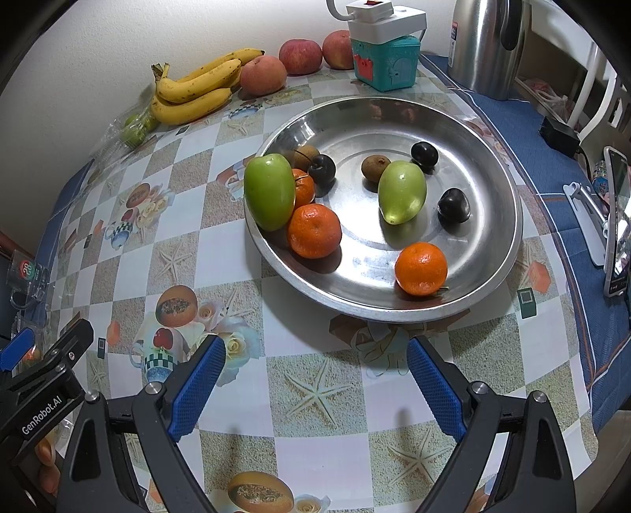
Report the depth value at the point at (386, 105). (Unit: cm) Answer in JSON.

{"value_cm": 20.9}

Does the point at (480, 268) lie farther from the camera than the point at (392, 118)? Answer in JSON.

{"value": false}

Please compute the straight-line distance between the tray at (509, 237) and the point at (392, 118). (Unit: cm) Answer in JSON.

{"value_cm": 17.2}

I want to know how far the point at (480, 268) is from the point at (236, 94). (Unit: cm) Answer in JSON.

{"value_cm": 43.7}

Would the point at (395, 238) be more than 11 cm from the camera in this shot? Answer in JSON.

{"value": true}

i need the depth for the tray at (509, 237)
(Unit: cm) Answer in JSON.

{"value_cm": 13.8}

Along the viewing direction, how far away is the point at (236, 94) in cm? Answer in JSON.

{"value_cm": 32.2}

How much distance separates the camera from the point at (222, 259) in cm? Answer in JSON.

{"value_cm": 20.3}

